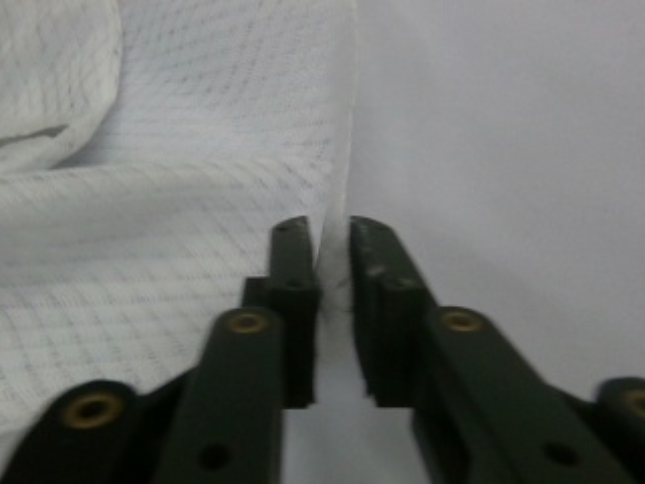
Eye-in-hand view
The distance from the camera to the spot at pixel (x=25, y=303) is 0.124 m.
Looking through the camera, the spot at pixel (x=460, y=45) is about 0.175 m away.
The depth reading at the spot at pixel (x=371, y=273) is 0.081 m.
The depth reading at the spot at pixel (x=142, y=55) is 0.181 m.
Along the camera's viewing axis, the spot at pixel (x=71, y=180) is 0.130 m out.
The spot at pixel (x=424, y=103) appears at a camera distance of 0.172 m.
